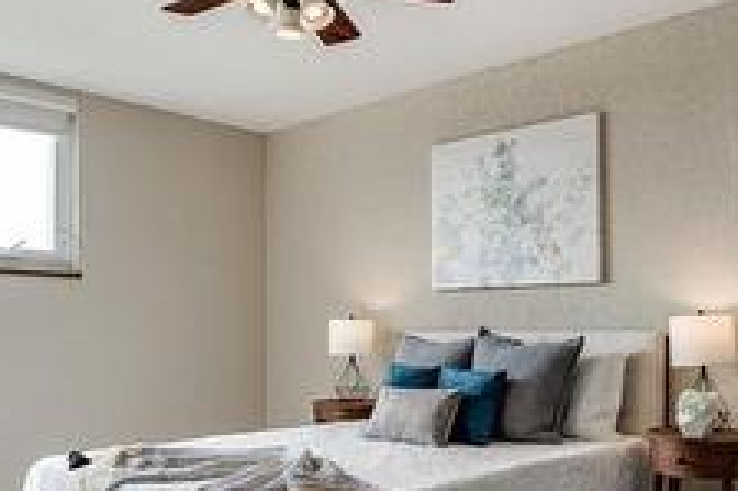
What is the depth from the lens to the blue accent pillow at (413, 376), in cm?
352.5
